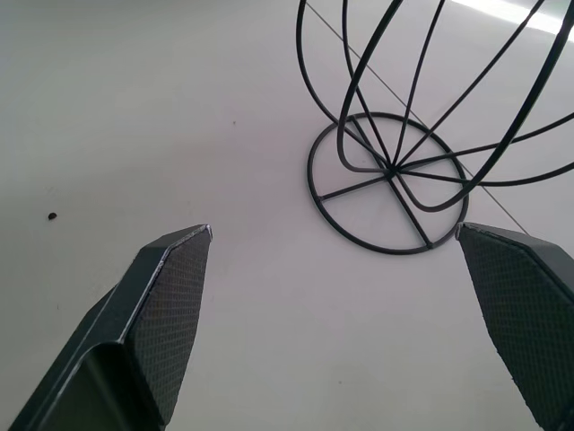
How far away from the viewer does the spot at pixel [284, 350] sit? around 7.5 inches
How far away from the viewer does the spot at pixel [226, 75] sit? around 11.3 inches
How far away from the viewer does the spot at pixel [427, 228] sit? around 9.6 inches
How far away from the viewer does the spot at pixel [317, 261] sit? around 8.7 inches
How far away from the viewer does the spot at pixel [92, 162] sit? around 9.4 inches
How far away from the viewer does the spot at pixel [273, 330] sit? around 7.7 inches
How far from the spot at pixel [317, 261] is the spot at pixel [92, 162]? around 6.5 inches
